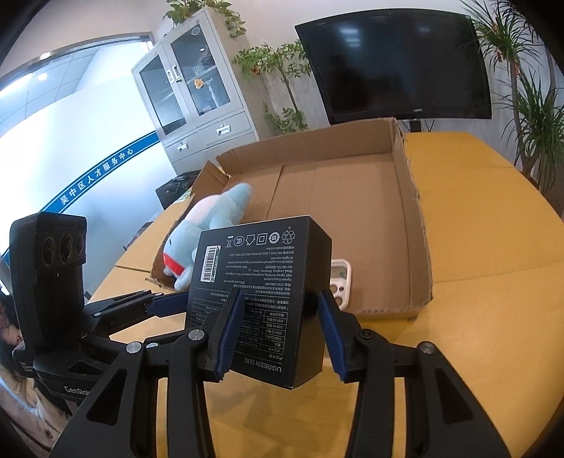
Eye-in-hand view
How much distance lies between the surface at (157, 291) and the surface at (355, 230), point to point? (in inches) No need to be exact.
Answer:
Looks like 17 inches.
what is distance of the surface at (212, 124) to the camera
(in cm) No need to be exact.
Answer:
Somewhere near 114 centimeters.
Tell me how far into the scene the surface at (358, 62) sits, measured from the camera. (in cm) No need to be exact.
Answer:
Depth: 78 centimeters.
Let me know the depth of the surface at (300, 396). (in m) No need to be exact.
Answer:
That's 0.19 meters.
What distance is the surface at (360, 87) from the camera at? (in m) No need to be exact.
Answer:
0.87 meters.
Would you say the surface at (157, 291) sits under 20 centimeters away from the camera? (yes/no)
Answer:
No.
